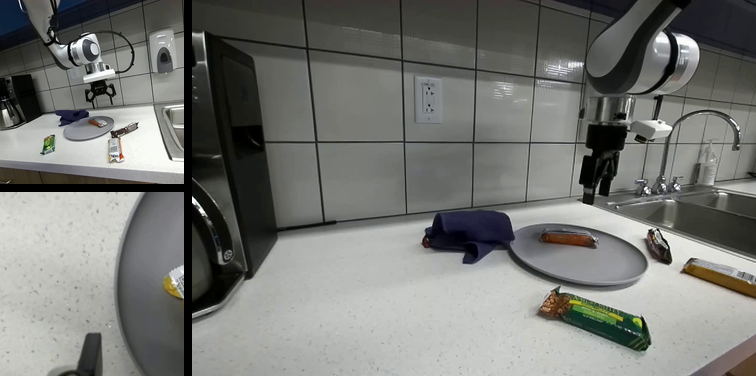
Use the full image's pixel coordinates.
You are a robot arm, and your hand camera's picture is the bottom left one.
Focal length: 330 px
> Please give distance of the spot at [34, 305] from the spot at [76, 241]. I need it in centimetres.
Just about 6.3 centimetres.
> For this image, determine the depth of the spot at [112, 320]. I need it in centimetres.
Close to 26.4 centimetres.
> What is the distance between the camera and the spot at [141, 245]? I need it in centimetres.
About 23.3 centimetres from the camera.
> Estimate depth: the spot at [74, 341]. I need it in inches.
I'd estimate 10.8 inches.
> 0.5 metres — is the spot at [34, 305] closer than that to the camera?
yep
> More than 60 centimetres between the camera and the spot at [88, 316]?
nope
